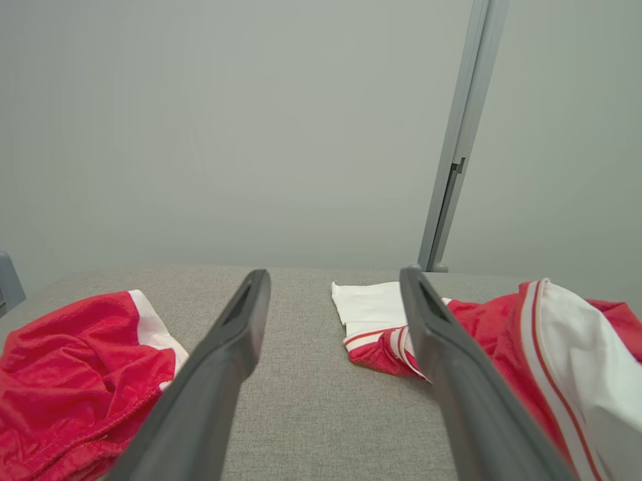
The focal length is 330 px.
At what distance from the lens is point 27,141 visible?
0.642m

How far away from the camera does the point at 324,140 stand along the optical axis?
67.4 cm

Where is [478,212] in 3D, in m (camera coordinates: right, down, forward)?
(0.374, -0.067, 0.760)

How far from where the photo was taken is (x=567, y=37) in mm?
614

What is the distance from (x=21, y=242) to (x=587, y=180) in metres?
1.285

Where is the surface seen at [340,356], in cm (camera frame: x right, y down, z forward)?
(1.9, 11.1, 31.1)

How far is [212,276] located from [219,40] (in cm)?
42.5

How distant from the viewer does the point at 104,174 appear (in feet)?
2.224

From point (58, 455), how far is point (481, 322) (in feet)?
1.152

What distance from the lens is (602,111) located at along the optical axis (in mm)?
669

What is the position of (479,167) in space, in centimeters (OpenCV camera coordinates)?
(35.3, -16.4, 71.6)

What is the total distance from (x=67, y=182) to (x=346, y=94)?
57.9 centimetres

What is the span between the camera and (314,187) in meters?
0.711

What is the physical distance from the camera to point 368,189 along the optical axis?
719 mm

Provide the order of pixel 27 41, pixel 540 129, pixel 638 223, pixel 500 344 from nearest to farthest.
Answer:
pixel 500 344
pixel 27 41
pixel 540 129
pixel 638 223

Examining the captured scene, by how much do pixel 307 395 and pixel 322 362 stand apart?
4.1 centimetres

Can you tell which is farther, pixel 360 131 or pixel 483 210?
pixel 483 210

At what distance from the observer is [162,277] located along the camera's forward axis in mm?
450

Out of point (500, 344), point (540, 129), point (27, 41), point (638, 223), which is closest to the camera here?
point (500, 344)

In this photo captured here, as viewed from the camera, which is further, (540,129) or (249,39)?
(540,129)

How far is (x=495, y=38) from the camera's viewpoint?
0.616m

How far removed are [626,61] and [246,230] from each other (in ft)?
2.888
